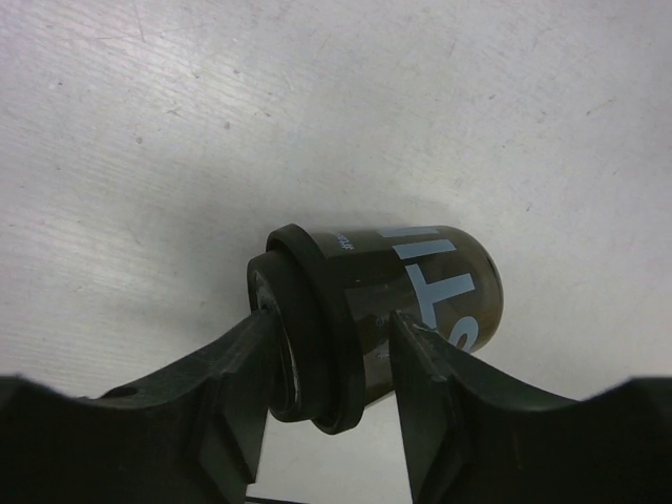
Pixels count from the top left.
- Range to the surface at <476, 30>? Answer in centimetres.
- 22.0 cm
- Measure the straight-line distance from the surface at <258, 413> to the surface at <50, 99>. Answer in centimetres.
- 15.8 cm
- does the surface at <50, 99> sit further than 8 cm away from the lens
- Yes
